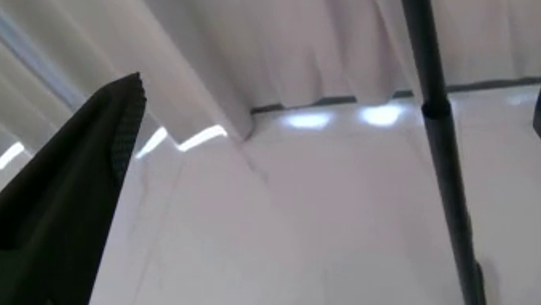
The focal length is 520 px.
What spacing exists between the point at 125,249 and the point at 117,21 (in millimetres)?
596

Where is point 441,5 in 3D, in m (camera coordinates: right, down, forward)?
(0.396, -0.339, 1.156)

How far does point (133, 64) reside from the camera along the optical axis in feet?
4.38

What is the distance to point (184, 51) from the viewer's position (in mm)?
1262

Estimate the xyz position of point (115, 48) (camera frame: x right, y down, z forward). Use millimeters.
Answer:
(-387, -263, 1311)

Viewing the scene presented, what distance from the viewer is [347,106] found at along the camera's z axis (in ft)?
4.70

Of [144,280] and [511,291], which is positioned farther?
[144,280]

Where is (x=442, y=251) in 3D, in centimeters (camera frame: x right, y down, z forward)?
(36.8, 20.9, 111.0)

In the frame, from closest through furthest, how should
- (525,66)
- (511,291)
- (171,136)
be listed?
(511,291), (525,66), (171,136)

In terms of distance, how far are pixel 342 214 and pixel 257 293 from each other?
26.4cm

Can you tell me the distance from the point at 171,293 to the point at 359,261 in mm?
462

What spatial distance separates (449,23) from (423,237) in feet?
1.66

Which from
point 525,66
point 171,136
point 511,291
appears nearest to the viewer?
point 511,291

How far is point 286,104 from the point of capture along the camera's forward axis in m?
1.49

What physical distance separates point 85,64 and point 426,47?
1.24 m

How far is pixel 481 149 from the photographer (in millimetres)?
1220

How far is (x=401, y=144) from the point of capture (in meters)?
1.31

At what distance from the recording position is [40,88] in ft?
4.74

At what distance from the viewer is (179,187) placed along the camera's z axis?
1482 millimetres

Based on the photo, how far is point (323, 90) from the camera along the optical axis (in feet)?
4.70

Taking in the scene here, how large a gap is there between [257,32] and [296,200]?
1.428ft

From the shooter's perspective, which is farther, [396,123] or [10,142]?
[10,142]

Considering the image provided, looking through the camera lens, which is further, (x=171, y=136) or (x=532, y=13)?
(x=171, y=136)
